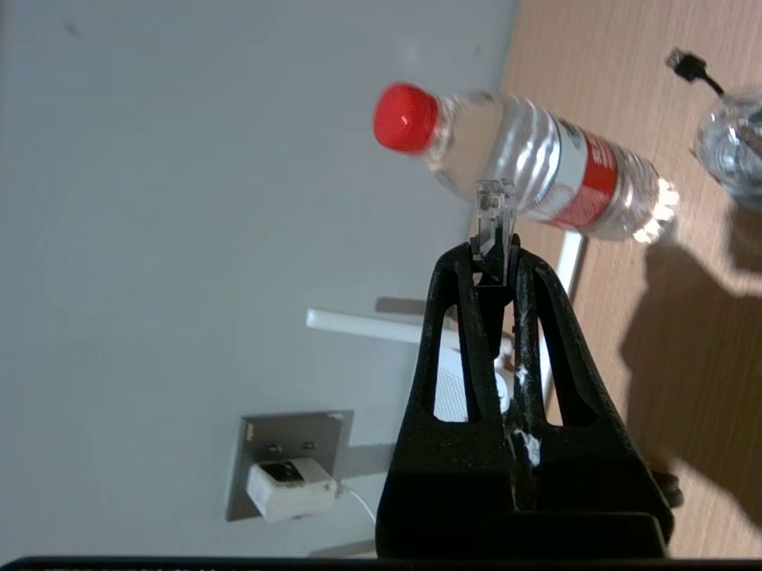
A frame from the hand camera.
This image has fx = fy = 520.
Input: Determine whether the white adapter at [290, 487] is wider than 2.4 cm. Answer yes or no.
Output: yes
Input: How far does the white adapter at [290, 487] extend at its longest?
Output: About 7 cm, I think.
Input: Depth to the white adapter at [290, 487], please.
Output: I'd say 43 cm.
